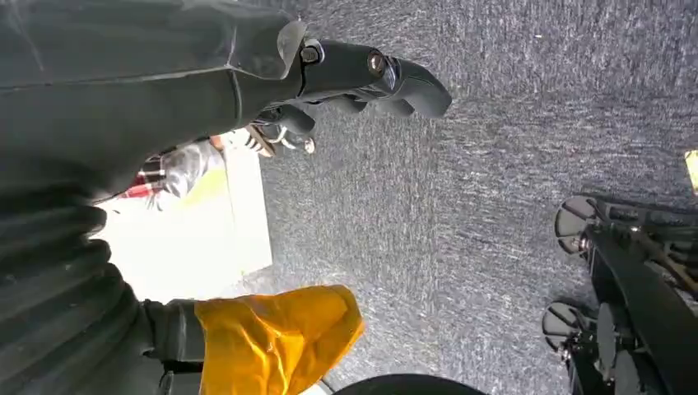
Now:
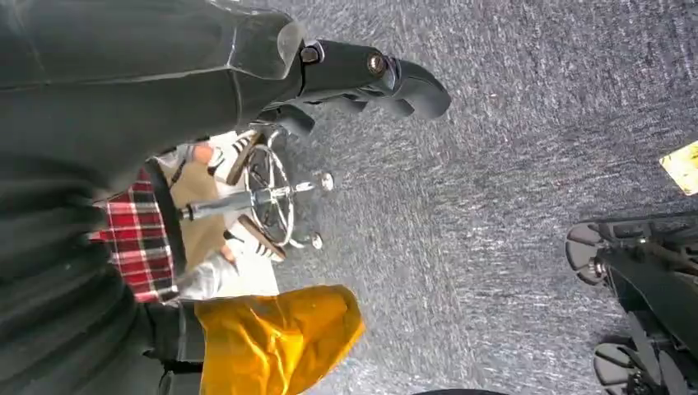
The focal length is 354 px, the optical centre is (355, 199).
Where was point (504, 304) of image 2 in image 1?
[479, 248]
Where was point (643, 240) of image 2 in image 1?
[635, 229]
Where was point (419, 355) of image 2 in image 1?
[387, 271]
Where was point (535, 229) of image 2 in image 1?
[533, 188]
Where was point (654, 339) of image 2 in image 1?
[620, 333]
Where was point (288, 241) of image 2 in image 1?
[280, 140]
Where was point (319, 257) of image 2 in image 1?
[309, 162]
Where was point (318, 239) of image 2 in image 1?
[311, 143]
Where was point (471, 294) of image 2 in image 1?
[451, 232]
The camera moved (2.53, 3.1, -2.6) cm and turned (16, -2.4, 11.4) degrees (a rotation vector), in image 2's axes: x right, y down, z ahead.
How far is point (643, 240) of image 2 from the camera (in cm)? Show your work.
Same point in image 1: (635, 229)
Lens distortion: small
Without the rotation = (635, 229) rotated by (-16, 2.4, -11.4) degrees = (683, 272)
Shift in x = 683 - 643 = 40 px
Pixels from centre = 683 - 355 = 328 px
Depth = (focal length × move right - pixels from centre × move ahead) / shift = (354 × 2.53 - 328 × (-2.6)) / 40 = (895.62 - (-852.8)) / 40 = 1748.42 / 40 = 43.7 cm
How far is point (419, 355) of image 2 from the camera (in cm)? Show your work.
Same point in image 1: (387, 271)
Lens distortion: small
Without the rotation = (387, 271) rotated by (-16, 2.4, -11.4) degrees = (432, 373)
Shift in y = 373 - 355 = 18 px
Pixels from centre = 373 - 199 = 174 px
Depth = (focal length × move down - pixels from centre × move ahead) / shift = (354 × 3.1 - 174 × (-2.6)) / 18 = (1097.4 - (-452.4)) / 18 = 1549.8 / 18 = 86.1 cm
